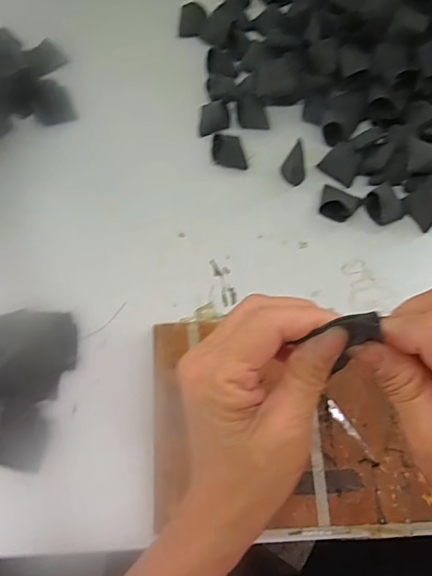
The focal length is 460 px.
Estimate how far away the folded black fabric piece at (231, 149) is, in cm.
50.3
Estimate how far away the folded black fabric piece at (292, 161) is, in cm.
49.0
